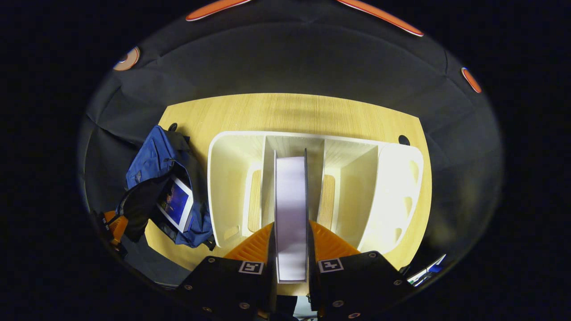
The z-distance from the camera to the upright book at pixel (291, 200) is 13.5cm.
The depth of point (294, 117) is 37.8cm.
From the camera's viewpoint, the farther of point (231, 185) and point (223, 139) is point (231, 185).
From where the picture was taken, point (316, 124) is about 37.1cm away.
